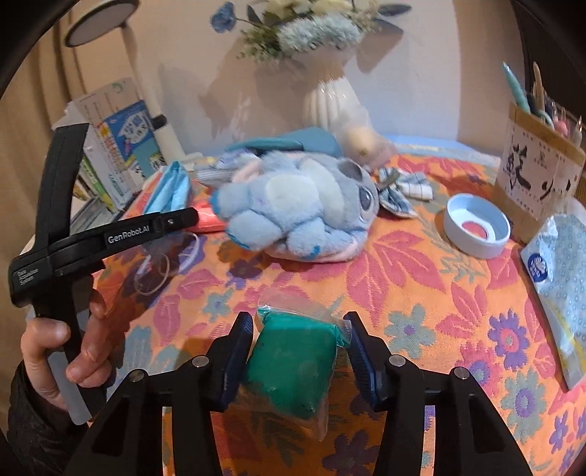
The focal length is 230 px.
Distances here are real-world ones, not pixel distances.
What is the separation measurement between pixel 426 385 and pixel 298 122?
1.503 feet

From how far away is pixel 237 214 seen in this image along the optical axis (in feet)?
0.447

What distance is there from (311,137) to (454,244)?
0.163 metres

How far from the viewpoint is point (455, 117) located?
28.3 cm

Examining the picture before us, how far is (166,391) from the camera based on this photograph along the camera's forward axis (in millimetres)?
60

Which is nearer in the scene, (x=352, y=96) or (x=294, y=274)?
(x=294, y=274)

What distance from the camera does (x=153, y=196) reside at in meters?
0.169

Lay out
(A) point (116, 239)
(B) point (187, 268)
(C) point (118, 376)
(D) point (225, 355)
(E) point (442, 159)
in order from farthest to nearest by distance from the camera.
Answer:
1. (E) point (442, 159)
2. (B) point (187, 268)
3. (C) point (118, 376)
4. (A) point (116, 239)
5. (D) point (225, 355)

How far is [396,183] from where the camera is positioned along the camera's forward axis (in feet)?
0.685

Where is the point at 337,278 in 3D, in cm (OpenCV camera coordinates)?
(3.0, 1.3, 16.0)

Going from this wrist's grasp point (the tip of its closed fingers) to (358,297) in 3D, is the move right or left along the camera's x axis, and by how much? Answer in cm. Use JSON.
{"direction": "right", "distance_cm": 4.1}

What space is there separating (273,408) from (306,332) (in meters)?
0.038

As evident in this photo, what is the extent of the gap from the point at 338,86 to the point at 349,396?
1.126ft

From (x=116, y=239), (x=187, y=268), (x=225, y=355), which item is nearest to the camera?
(x=225, y=355)

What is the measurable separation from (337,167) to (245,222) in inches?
3.05

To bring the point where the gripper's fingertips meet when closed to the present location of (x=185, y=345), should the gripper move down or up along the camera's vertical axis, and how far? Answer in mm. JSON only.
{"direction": "down", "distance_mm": 27}

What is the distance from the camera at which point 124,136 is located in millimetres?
339

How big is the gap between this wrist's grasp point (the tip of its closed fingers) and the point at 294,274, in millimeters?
49

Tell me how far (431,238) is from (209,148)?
0.509 metres

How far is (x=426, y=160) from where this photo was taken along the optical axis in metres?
0.249

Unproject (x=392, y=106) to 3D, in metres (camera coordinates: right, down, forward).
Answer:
(0.176, -0.281, 0.316)

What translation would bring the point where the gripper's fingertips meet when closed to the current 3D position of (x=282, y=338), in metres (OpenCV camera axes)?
(-0.007, -0.001, -0.031)

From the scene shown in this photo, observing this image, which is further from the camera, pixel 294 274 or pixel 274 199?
pixel 294 274

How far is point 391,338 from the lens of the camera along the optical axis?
123 millimetres

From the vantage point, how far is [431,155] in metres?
0.261

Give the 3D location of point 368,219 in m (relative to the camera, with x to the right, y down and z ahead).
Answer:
(0.055, -0.030, 0.164)

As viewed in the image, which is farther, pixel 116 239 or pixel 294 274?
pixel 294 274
